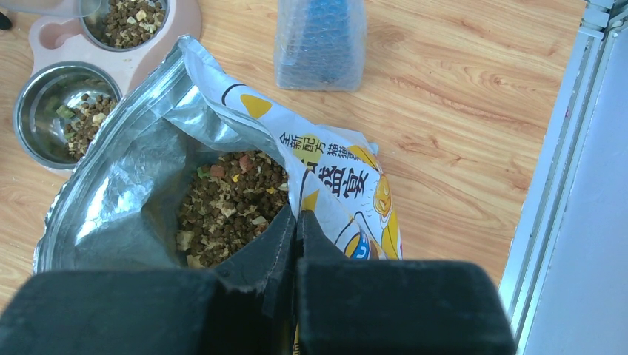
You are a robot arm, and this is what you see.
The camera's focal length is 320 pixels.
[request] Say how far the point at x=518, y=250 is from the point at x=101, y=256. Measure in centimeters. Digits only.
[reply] 47.9
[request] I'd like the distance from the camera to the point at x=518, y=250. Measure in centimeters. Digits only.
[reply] 43.0
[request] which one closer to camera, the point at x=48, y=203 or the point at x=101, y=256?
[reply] point at x=101, y=256
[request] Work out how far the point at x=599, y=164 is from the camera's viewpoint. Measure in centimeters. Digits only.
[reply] 44.1
